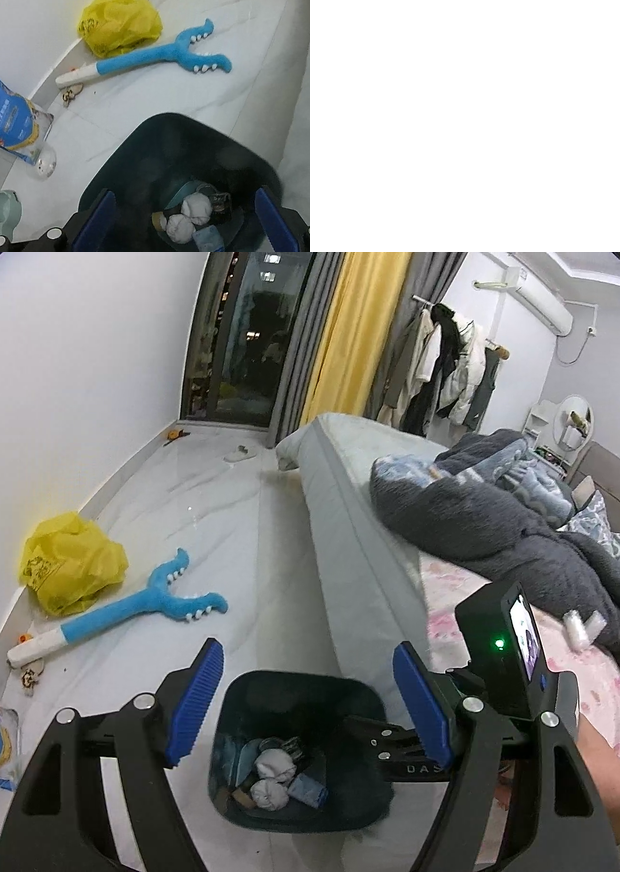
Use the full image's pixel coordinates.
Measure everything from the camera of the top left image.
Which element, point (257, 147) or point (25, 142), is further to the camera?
point (25, 142)

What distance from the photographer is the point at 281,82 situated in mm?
579

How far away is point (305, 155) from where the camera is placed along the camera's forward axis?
170 millimetres

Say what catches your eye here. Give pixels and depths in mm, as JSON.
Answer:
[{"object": "blue pet-food pouch", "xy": [3, 116], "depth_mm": 583}, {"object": "yellow plastic bag", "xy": [119, 22], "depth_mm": 732}, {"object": "blue packet", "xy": [208, 241], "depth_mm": 412}, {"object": "blue plush grabber toy", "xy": [157, 60], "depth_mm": 738}, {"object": "dark teal trash bin", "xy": [129, 160], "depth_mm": 320}]

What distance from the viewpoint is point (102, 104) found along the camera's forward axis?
29.09 inches

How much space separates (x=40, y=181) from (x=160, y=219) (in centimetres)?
47.1

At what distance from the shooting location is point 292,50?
62.6 cm

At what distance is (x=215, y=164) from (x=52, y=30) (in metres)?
0.77

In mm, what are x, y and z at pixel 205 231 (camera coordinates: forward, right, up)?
(424, 106, -234)

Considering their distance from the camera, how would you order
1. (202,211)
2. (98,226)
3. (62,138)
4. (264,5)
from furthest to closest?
(264,5) > (62,138) > (202,211) > (98,226)

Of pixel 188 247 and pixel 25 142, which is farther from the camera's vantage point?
pixel 25 142

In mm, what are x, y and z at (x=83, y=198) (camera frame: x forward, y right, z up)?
(278, -102, -100)

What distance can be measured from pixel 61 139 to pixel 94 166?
194 millimetres

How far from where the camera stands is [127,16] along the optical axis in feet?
2.39

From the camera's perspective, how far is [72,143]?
697mm

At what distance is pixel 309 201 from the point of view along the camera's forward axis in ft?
0.41

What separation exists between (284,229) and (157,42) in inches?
33.20

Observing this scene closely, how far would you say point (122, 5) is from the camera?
74.0 centimetres
